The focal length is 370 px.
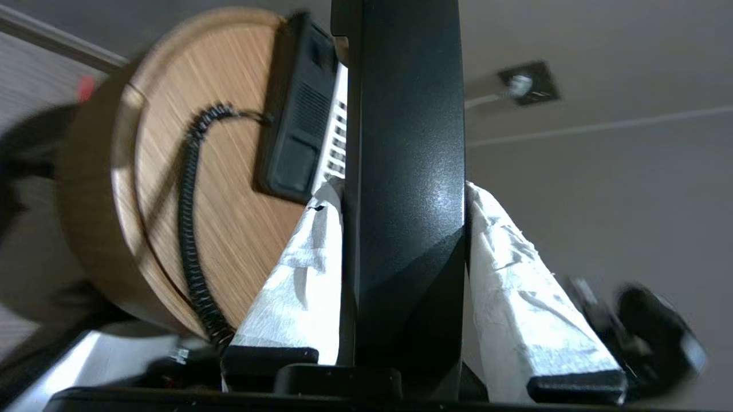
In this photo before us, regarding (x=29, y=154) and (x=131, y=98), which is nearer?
(x=131, y=98)

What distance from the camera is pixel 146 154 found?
321mm

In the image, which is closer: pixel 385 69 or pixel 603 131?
pixel 385 69

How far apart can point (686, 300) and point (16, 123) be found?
1347mm

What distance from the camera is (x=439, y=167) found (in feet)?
0.322

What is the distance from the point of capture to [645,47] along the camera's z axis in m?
0.618

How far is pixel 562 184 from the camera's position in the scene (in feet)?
3.158

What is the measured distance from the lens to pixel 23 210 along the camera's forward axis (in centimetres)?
66.8

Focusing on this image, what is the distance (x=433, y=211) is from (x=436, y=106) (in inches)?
1.12

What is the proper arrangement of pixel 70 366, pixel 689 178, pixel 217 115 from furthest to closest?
pixel 689 178
pixel 70 366
pixel 217 115

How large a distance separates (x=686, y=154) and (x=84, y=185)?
1.078 m

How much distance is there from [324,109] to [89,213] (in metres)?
0.263

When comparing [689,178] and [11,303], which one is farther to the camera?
[689,178]

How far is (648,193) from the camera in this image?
84.6cm

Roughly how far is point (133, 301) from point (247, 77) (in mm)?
261

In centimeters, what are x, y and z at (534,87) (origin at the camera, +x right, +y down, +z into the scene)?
(33.7, -26.4, 77.2)

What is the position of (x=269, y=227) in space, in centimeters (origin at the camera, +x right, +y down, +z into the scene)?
(-12.1, 1.6, 43.4)

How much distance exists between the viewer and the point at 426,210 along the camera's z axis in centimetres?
9.7

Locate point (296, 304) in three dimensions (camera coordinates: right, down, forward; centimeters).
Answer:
(-1.4, 1.7, 7.0)

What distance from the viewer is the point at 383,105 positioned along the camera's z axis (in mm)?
99

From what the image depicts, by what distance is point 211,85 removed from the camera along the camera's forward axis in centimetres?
37.4

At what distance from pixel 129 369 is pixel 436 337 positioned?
683 mm

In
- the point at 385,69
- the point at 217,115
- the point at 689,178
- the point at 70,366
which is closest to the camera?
the point at 385,69
